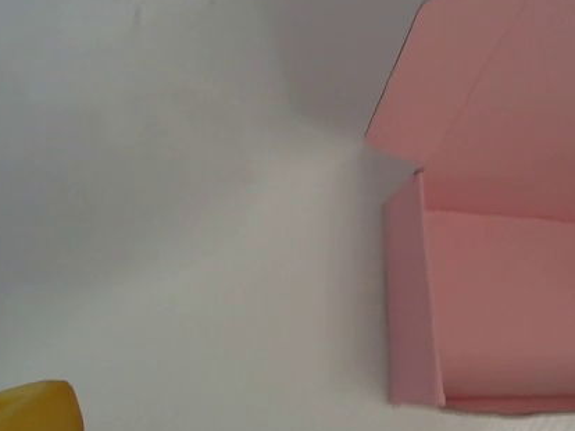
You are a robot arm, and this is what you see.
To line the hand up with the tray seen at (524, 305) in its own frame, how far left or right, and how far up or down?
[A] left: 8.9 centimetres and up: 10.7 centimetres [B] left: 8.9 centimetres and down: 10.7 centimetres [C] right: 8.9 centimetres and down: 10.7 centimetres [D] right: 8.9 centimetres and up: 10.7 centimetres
C
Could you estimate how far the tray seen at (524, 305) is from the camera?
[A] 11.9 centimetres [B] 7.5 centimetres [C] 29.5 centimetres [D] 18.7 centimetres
C
